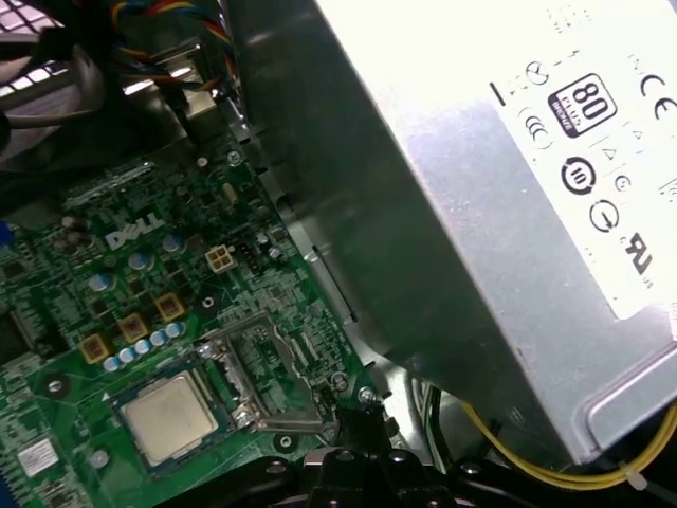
Does the cpu at (174, 416) fall at a range of less than 400 millimetres from the camera?

Yes

Looking at this photo, is pixel (131, 403) farther from the camera than pixel (635, 464)?

Yes

If I drew a straight line from pixel (119, 383) to the cpu at (174, 416), how long would it be? A rough figure will do. Don't use digits.

Thirty millimetres

Could you estimate how far pixel (46, 326) is from the camera? A rough figure will do. Don't use digits.

One hundred eighty-eight millimetres

In this picture, how far from the camera is pixel (119, 383)? A rough figure will do. Don't use digits.

One hundred ninety millimetres

Say the depth of pixel (318, 301). A rough figure will do. Don't use digits.

Two hundred seven millimetres

depth from camera for pixel (111, 277)
A rough figure will do. Don't use digits.

One hundred ninety-four millimetres

